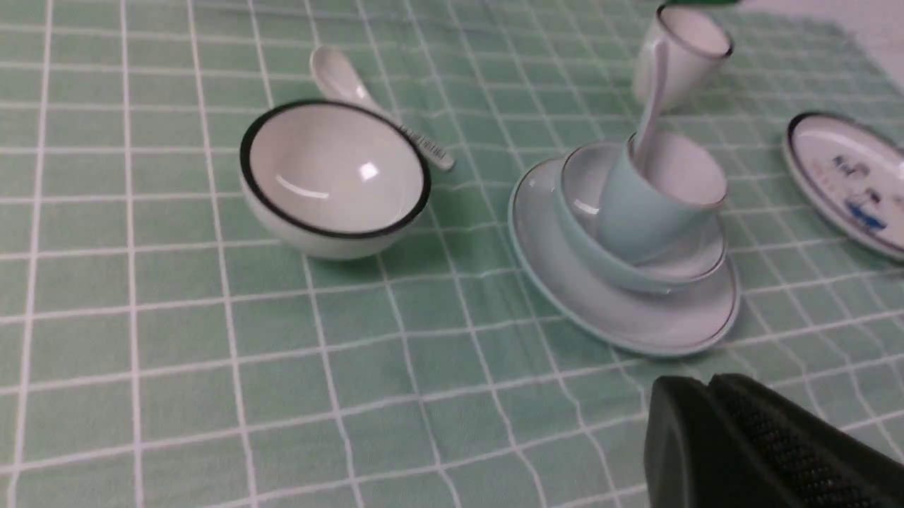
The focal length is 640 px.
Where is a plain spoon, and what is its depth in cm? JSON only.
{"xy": [337, 78], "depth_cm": 48.7}
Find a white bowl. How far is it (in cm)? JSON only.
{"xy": [334, 178], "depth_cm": 41.1}
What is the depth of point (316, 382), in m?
0.352
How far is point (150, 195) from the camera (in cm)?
39.4
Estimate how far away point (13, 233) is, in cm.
35.1
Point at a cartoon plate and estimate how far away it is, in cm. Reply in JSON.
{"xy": [845, 163], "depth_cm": 66.3}
